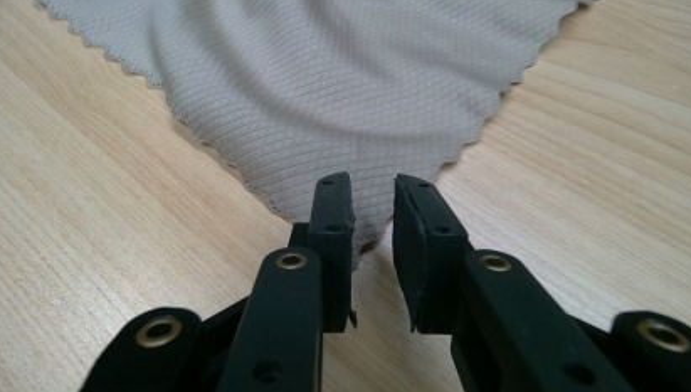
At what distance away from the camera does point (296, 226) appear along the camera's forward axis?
0.09 m

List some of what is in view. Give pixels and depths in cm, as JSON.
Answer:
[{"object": "cloth", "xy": [340, 84], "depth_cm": 15.0}]

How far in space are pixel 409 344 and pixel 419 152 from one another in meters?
0.07

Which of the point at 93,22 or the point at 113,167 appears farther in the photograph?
the point at 93,22

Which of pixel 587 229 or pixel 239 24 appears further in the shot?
pixel 239 24

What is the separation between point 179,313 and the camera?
0.06m

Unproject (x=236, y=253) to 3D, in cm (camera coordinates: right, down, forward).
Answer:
(-3.5, 1.8, 11.8)

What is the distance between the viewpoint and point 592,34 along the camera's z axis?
16.5 centimetres

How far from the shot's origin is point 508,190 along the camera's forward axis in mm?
128

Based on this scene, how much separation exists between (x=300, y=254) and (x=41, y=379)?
9.0 centimetres

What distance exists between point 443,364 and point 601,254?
0.209 ft

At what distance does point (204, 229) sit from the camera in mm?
121

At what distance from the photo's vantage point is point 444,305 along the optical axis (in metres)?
0.07

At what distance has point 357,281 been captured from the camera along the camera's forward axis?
0.373 feet

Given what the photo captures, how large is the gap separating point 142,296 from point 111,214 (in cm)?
3.3

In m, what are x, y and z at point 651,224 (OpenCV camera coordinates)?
(0.103, 0.010, 0.123)

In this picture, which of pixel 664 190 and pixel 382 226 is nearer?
pixel 382 226

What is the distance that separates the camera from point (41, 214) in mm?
123
